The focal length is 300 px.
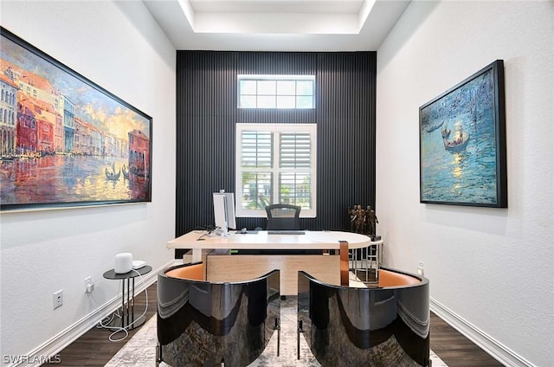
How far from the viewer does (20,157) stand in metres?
1.88

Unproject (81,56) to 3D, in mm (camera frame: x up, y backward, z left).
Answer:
(1067, -2500, 1642)

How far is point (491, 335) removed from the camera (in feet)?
7.26

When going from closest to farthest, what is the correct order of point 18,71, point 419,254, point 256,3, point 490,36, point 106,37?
point 18,71 → point 490,36 → point 106,37 → point 419,254 → point 256,3

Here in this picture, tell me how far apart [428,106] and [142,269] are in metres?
3.29

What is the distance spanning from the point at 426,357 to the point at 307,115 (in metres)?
3.93

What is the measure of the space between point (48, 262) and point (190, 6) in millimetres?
3642

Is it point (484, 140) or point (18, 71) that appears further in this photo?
point (484, 140)

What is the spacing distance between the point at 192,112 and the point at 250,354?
4059mm

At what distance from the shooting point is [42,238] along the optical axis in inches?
81.0

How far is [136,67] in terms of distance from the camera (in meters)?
3.48

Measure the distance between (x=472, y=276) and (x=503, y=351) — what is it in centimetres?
55

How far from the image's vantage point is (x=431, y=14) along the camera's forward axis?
319 cm

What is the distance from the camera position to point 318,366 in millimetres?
2029

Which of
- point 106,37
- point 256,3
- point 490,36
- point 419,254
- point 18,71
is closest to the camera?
point 18,71

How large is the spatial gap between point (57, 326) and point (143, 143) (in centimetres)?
212

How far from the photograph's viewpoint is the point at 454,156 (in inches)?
105

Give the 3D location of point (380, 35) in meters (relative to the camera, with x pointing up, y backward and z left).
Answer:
(2.19, -4.41, -1.54)

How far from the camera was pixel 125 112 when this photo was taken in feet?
10.5

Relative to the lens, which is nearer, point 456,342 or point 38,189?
point 38,189

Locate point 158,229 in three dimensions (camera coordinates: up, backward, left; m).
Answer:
(-0.65, -4.16, 1.65)

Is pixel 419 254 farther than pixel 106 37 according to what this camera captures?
Yes

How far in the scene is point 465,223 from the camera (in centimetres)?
255
